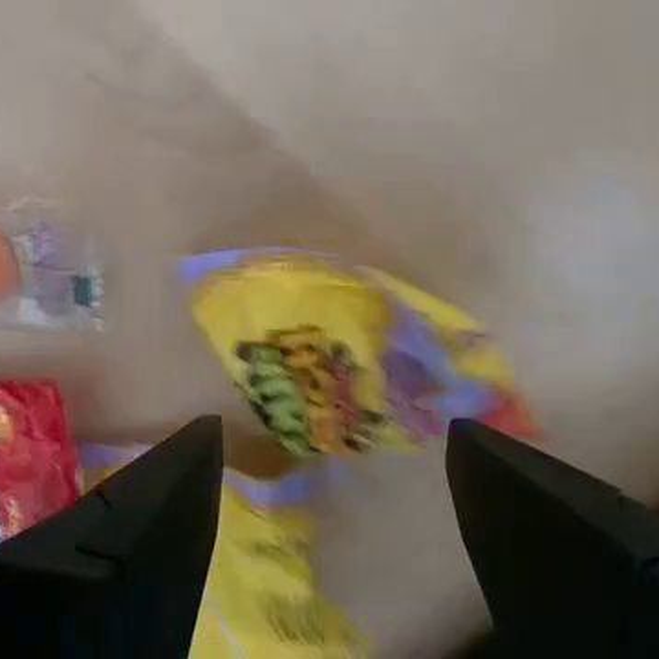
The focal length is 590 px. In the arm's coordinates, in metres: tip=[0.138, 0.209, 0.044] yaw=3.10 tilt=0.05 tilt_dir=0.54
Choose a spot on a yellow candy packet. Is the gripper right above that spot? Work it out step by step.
Yellow candy packet: pixel (359, 363)
Going straight down, the gripper lands at: (335, 394)
Offset right in the picture ~ 0.005 m
Offset up in the picture ~ 0.007 m
Picture right, in the arm's axes = (cos(yaw), sin(yaw)) = (cos(3.10), sin(3.10)) = (-0.999, 0.042)
Picture up, in the arm's axes = (-sin(yaw), cos(yaw)) = (-0.042, -0.999)
Move = offset right * picture right + offset up * picture up = 0.005 * (-0.999, 0.042) + 0.007 * (-0.042, -0.999) = (-0.005, -0.007) m
New position = tip + move = (0.138, 0.209) + (-0.005, -0.007) = (0.133, 0.202) m
Length of the move = sqrt((-0.005)**2 + (-0.007)**2) = 0.009 m
Lined up (within 0.02 m)? 0.009 < 0.02, so yes
